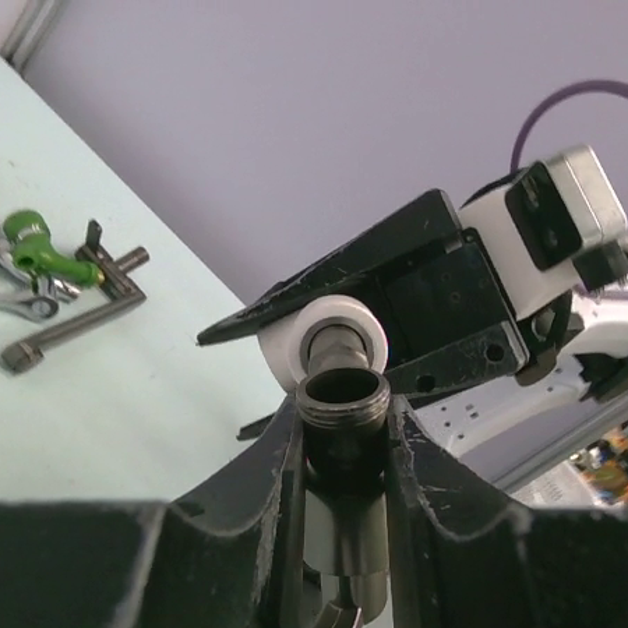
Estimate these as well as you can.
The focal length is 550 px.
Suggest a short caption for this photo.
Two robot grippers meet around metal fittings beside a pale table.

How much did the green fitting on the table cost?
Can't tell from the photo.

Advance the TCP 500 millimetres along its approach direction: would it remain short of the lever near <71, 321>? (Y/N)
N

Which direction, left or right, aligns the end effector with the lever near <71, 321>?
Left

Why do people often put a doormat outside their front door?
It lets people wipe dirt and water off their shoes before going inside.

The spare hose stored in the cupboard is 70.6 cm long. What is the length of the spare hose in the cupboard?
The spare hose is 70.6 cm long.

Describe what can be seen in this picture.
A dark gripper in the foreground holds a dark metal tubular part while another robot arm with black jaws reaches in behind it, and green and metal fittings lie on a pale table to the left.

